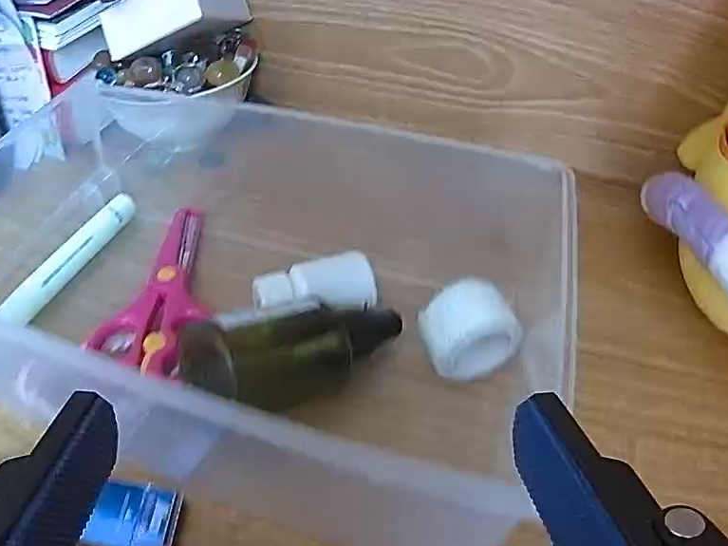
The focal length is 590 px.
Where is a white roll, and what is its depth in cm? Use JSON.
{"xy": [471, 329], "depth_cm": 21.8}
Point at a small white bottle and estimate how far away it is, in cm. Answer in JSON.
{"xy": [324, 281], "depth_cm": 24.9}
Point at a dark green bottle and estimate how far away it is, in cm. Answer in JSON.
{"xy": [286, 348], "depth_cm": 21.4}
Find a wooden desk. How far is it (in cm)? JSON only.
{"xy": [703, 476], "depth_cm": 19.5}
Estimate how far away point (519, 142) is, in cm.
37.0
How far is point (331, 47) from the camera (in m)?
0.379
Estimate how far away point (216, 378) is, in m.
0.201
